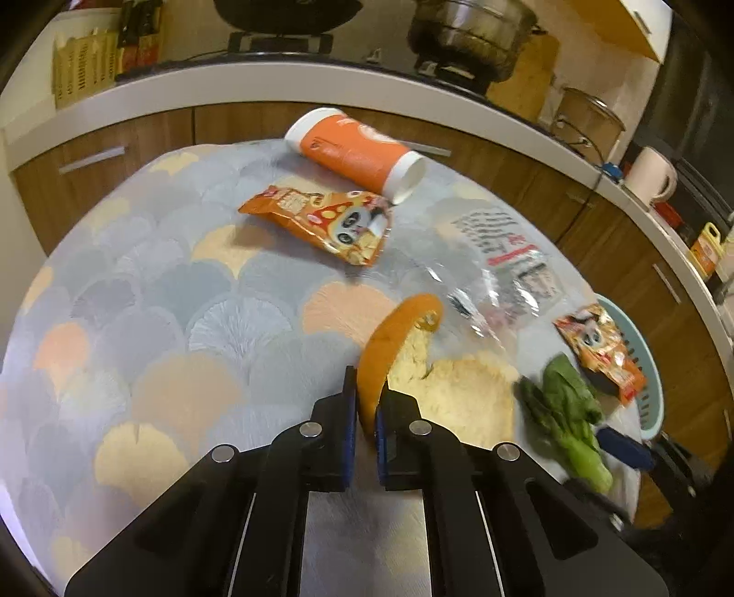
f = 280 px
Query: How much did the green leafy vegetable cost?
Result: I can't tell the vegetable's price from the photo.
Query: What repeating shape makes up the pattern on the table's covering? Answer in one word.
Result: Scallops
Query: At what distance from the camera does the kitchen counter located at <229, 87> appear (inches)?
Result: 8.9
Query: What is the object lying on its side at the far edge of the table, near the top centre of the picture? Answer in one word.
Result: Cup
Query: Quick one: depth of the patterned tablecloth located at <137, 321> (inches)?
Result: 4.9
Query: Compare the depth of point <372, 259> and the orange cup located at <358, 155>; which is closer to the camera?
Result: point <372, 259>
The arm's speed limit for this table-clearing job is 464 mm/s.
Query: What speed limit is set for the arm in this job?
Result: The arm's speed limit is 464 mm/s.
